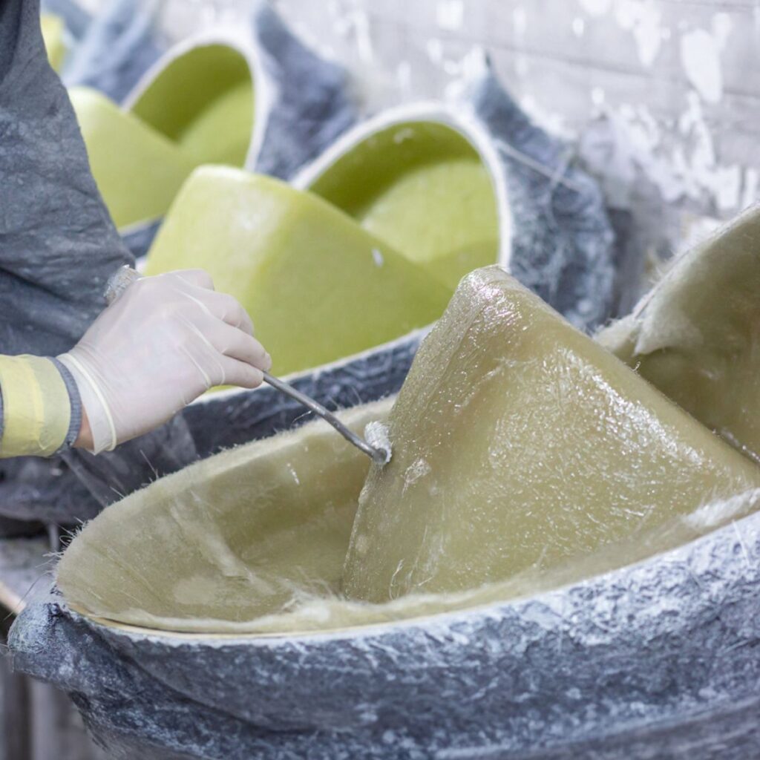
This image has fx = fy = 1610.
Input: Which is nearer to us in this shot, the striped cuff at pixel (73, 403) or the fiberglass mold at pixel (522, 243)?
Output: The striped cuff, by the look of it.
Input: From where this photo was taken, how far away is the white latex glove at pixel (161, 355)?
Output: That's 115.8 centimeters.
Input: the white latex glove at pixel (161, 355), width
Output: Around 9.2 centimeters, I'd say.
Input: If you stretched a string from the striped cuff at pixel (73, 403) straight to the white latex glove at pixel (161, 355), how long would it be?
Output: About 7.3 centimeters, straight-line.
